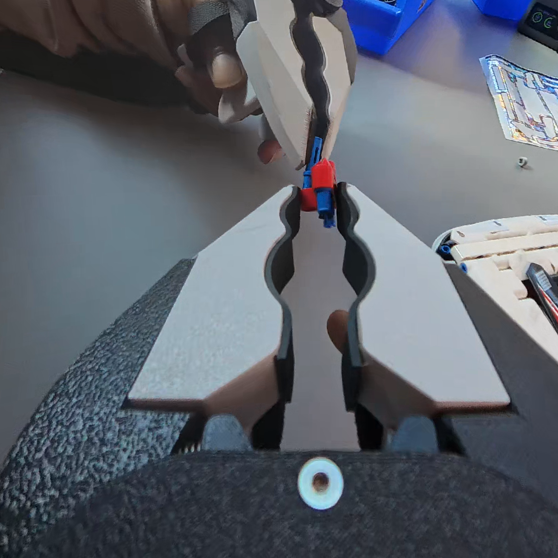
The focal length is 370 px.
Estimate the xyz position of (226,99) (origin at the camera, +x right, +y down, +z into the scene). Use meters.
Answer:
(-0.026, -0.093, 0.184)

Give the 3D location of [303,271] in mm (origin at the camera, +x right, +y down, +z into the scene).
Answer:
(15, -6, 214)

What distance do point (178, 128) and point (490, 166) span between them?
0.818ft

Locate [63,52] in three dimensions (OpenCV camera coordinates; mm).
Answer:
(-151, -162, 261)

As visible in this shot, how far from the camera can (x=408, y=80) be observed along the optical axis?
34.1 centimetres

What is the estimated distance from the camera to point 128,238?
215 mm

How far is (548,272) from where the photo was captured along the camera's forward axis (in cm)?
17.0

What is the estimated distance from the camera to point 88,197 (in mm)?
227

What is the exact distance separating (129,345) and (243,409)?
0.084ft

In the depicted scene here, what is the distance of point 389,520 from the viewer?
50 mm

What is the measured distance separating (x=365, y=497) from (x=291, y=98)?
13.9 cm

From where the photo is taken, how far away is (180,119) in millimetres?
273

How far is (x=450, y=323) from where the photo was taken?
76 mm

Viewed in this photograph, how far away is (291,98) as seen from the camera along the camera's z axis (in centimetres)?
14.5

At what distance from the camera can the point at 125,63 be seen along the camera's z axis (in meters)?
0.281
